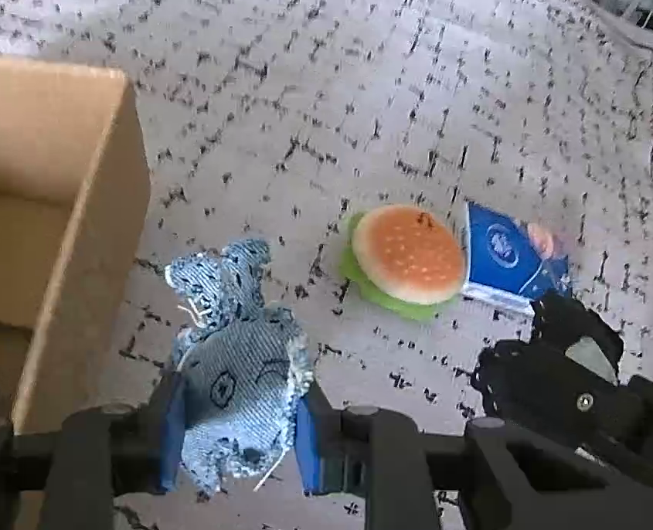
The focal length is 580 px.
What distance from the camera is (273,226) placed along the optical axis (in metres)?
0.289

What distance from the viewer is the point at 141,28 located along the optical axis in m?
0.346

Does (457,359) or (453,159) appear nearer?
(457,359)

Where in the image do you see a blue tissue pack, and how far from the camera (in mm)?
[509,257], 295 mm

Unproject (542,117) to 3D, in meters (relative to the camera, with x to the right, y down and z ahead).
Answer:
(0.170, -0.111, 0.413)

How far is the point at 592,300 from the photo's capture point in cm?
34.0

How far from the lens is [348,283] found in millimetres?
286

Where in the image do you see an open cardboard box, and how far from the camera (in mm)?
(85, 226), 166 mm

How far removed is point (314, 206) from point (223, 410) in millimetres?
184

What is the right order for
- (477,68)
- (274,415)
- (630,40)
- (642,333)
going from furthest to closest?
(630,40) > (477,68) > (642,333) > (274,415)

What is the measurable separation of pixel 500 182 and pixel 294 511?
236 millimetres

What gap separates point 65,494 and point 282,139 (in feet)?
0.892

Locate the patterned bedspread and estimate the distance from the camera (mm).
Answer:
[285, 42], 374 mm

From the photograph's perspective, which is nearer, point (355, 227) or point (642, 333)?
point (355, 227)

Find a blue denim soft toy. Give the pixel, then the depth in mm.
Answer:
(238, 373), 136 mm

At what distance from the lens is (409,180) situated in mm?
332

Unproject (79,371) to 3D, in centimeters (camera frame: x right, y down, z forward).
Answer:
(-8.5, 3.8, 18.4)

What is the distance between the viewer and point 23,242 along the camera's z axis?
24.1 cm

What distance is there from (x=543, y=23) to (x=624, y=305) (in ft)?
1.012

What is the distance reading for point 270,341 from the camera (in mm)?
142

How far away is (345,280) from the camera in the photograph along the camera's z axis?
286 mm

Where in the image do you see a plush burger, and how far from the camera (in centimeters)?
[406,257], 26.8 centimeters
